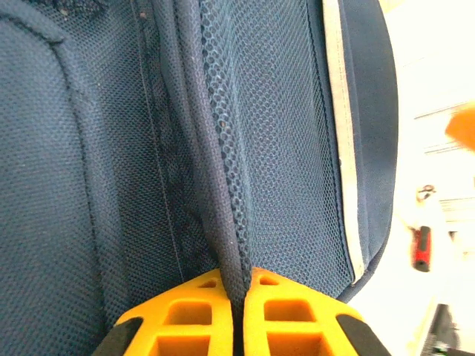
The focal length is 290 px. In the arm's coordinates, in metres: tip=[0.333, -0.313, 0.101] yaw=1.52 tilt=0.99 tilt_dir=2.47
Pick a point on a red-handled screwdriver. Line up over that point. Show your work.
Red-handled screwdriver: at (422, 248)
Where the gripper would land: (134, 276)
Gap right in the picture ≈ 0.408 m
Gap up in the picture ≈ 0.028 m
Picture right, in the arm's axes = (cos(yaw), sin(yaw)) = (cos(1.52), sin(1.52)) = (0.051, 0.999)
Picture up, in the arm's axes = (-sin(yaw), cos(yaw)) = (-0.999, 0.051)
Move = gap right × picture right + gap up × picture up = 0.408 × (0.051, 0.999) + 0.028 × (-0.999, 0.051) = (-0.007, 0.409) m
Goal = tip + move = (0.333, -0.313) + (-0.007, 0.409) = (0.326, 0.096) m
Distance to move = √((-0.007)² + 0.409²) = 0.409 m
Lined up to begin with (within 0.02 m)? 0.409 ≥ 0.02, so no
